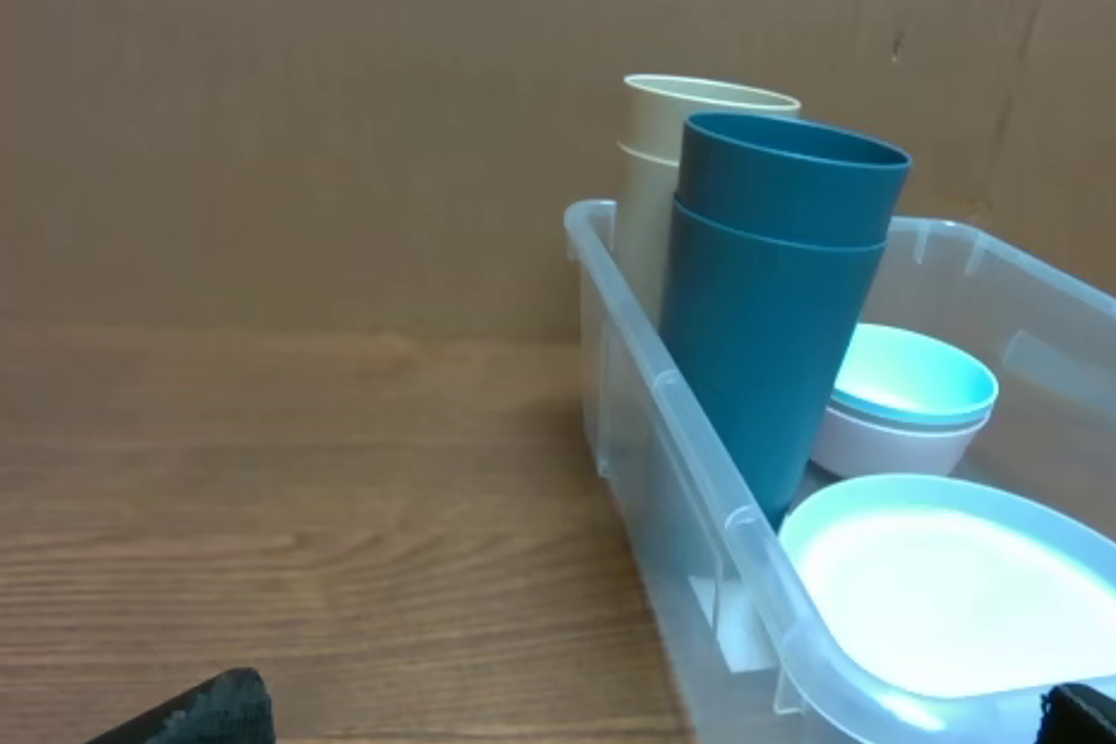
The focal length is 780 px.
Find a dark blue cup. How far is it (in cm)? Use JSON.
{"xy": [793, 181], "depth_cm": 27.1}
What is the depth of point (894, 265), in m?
0.508
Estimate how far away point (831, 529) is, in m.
0.375
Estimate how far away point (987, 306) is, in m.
0.505
